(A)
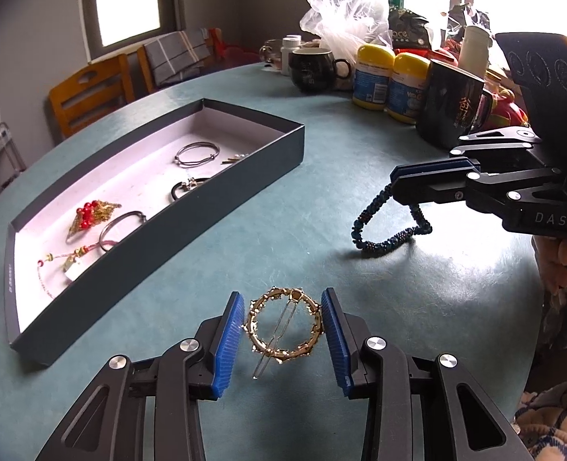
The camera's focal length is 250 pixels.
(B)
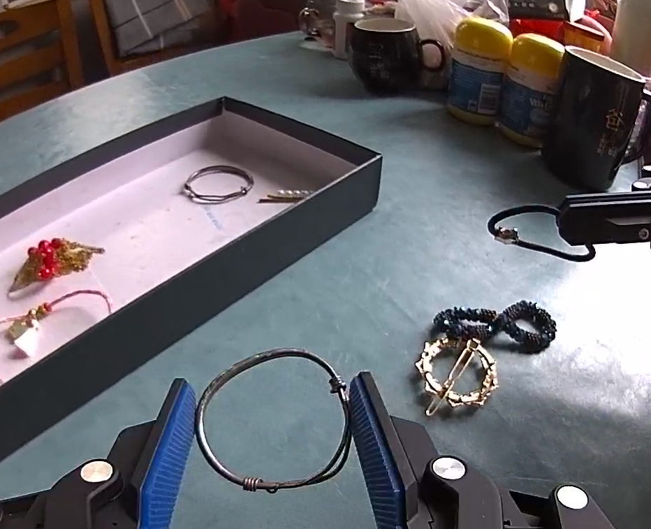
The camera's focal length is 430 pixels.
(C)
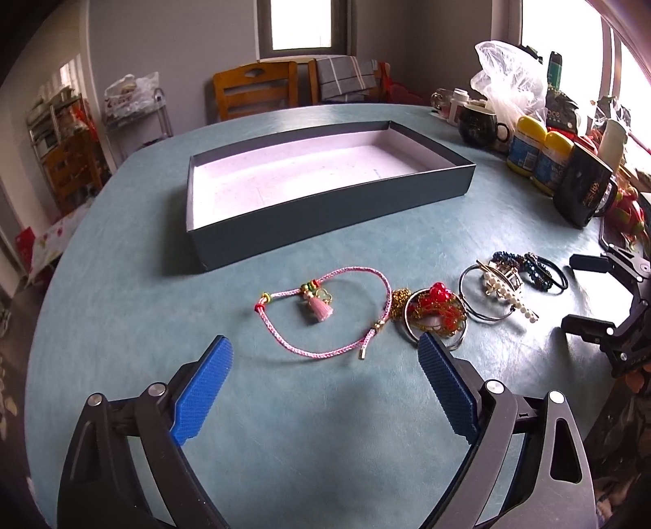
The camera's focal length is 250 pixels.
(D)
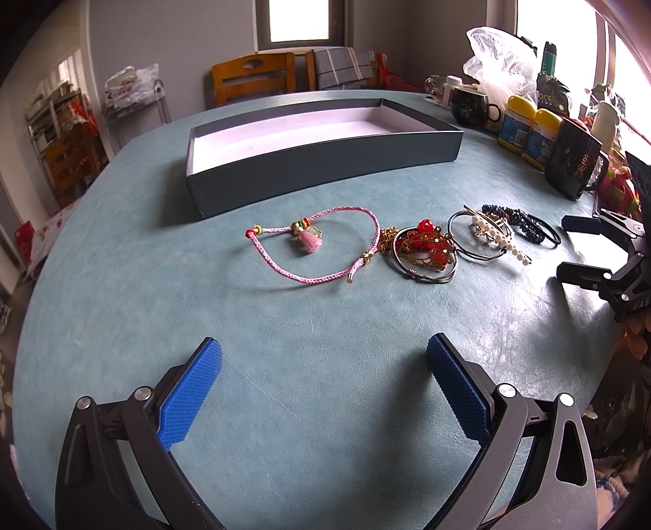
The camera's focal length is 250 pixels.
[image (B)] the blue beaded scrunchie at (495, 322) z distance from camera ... 8.2 inches
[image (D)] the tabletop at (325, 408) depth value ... 3.8 inches
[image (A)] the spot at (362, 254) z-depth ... 6.5 inches
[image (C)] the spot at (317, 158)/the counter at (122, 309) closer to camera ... the counter at (122, 309)
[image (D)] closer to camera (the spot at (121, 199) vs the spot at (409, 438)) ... the spot at (409, 438)
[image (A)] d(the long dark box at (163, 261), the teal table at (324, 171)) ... 6.4 inches
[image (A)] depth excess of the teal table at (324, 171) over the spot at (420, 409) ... 5.4 inches
